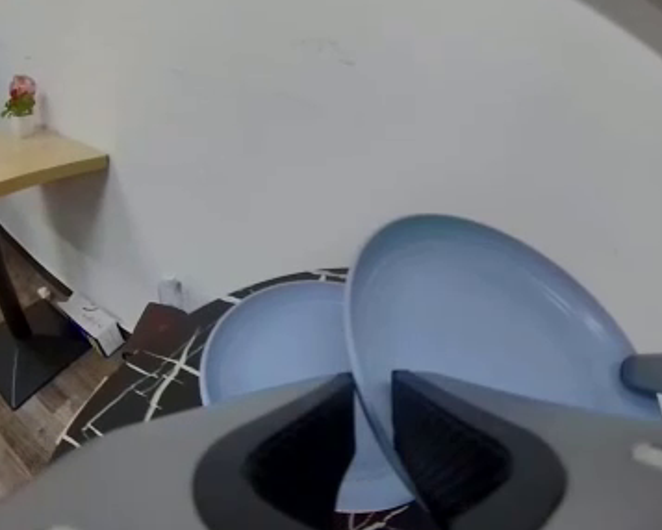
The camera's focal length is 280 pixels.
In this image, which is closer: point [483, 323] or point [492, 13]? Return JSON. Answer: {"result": "point [483, 323]"}
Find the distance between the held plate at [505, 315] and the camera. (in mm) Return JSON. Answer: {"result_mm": 183}
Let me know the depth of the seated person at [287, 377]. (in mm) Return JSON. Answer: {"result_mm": null}
